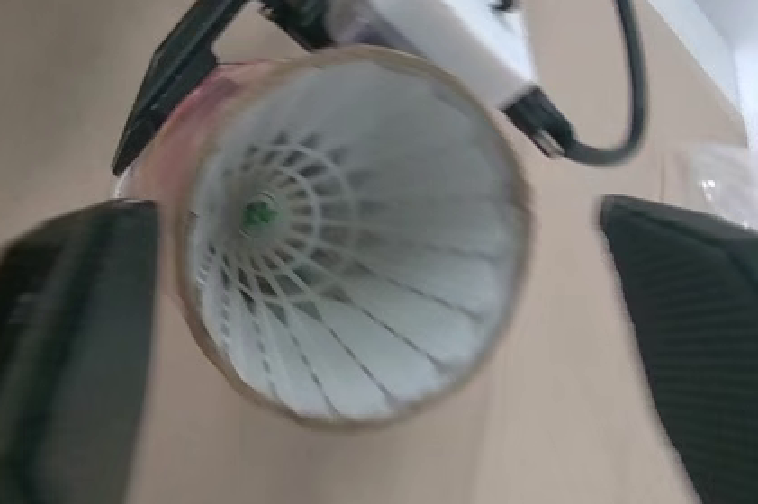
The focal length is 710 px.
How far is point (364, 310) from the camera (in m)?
0.15
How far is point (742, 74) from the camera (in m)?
0.77
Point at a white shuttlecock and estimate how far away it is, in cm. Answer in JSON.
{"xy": [330, 177], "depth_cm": 16.1}
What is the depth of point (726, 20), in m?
0.82
